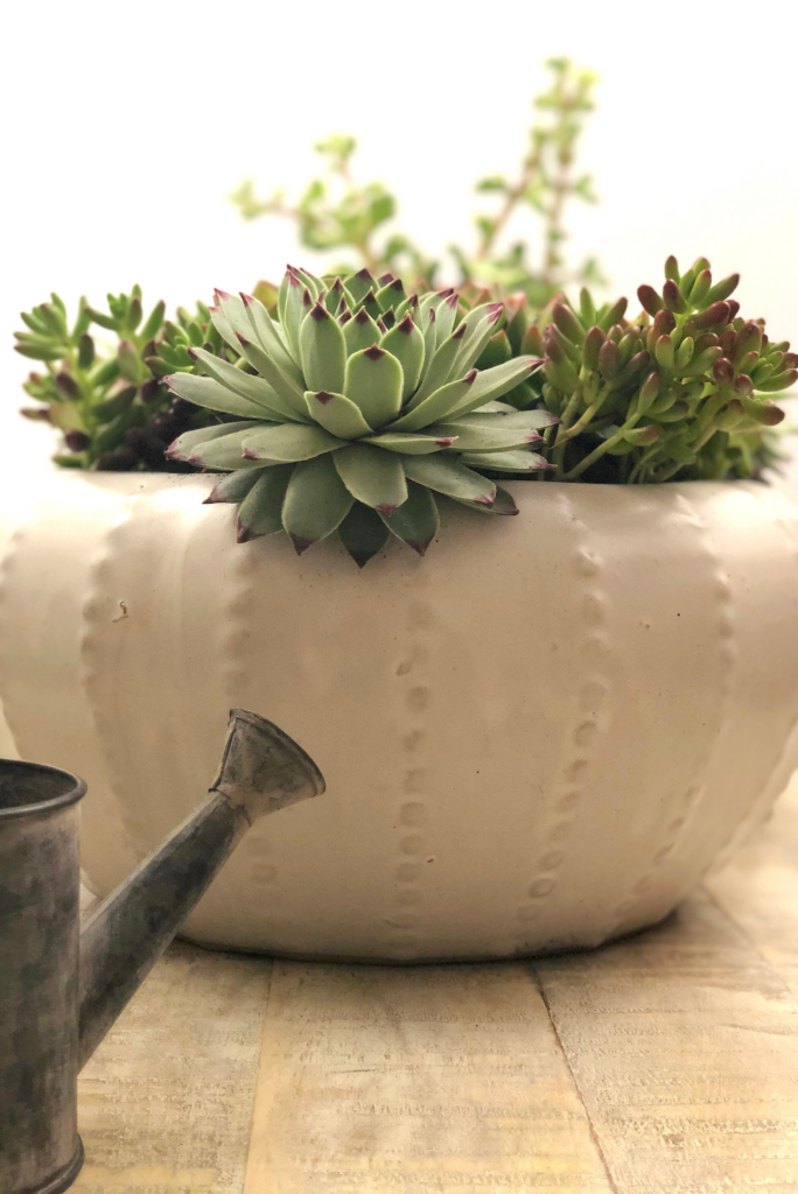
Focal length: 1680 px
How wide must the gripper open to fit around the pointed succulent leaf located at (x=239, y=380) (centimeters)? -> 1.3 cm
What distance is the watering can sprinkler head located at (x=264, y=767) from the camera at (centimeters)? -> 39.8 cm
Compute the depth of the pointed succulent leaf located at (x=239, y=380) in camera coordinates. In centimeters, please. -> 44.0 cm
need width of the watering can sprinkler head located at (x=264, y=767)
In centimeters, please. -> 2.3 cm
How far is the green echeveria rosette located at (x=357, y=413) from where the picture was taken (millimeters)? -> 422 mm
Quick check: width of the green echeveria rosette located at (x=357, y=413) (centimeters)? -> 9.9 cm
